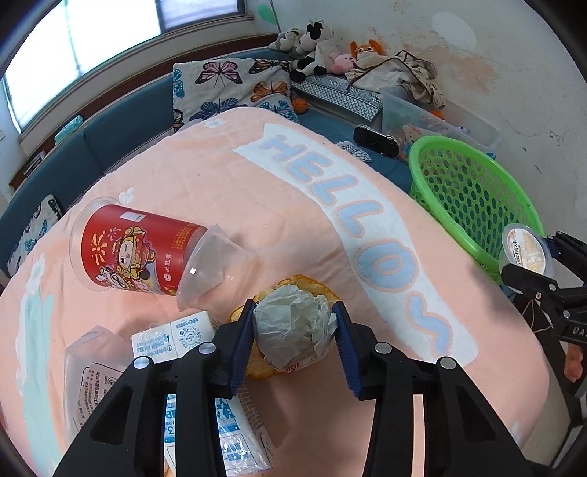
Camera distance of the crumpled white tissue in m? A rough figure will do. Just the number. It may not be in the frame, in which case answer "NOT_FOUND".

0.10

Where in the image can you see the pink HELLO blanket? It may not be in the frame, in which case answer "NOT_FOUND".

(x=220, y=176)

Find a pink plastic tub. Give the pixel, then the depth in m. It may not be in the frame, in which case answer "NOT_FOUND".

NOT_FOUND

